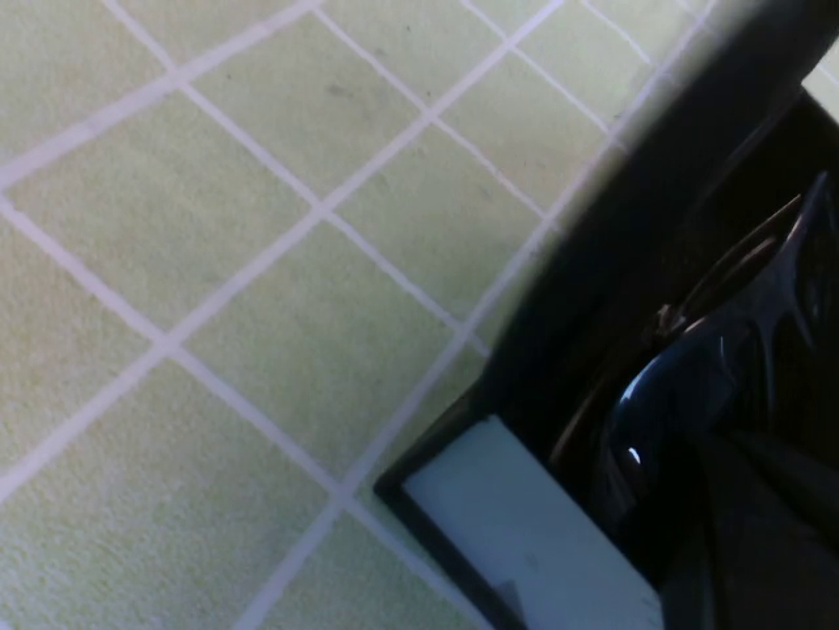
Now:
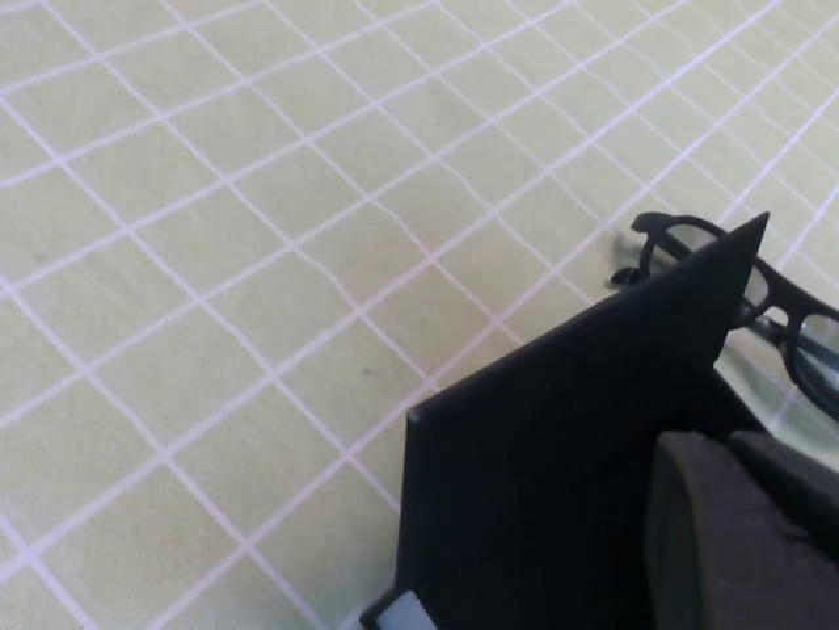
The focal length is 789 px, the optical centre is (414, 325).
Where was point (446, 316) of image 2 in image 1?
[439, 27]
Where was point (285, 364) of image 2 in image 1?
[199, 63]
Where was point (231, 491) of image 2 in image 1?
[127, 256]
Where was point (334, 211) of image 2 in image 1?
out of view
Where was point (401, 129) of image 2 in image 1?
out of view
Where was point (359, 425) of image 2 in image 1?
[335, 167]
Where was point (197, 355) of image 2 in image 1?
[37, 32]
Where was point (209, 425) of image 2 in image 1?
[71, 147]
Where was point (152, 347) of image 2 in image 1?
out of view
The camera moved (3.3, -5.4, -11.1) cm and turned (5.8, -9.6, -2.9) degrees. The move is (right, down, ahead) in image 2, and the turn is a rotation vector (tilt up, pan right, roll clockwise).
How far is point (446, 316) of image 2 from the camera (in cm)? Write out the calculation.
In image 1: (439, 27)
Lens distortion: small
Corrected for the turn = (439, 27) rotated by (-5.8, 9.6, 2.9) degrees = (583, 115)
Parallax in y = 115 - 316 = -201 px
Pixels from centre = 115 - 325 = -210 px
Depth = (focal length * move down - pixels from centre * move ahead) / parallax = (789 * (-5.4) - (-210) * (-11.1)) / (-201) = (-4260.6 - 2331) / (-201) = -6591.6 / (-201) = 32.8 cm
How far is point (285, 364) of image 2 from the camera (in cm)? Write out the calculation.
In image 1: (199, 63)
Lens distortion: small
Corrected for the turn = (199, 63) rotated by (-5.8, 9.6, 2.9) degrees = (351, 149)
Parallax in y = 149 - 364 = -215 px
Pixels from centre = 149 - 325 = -176 px
Depth = (focal length * move down - pixels from centre * move ahead) / parallax = (789 * (-5.4) - (-176) * (-11.1)) / (-215) = (-4260.6 - 1953.6) / (-215) = -6214.2 / (-215) = 28.9 cm
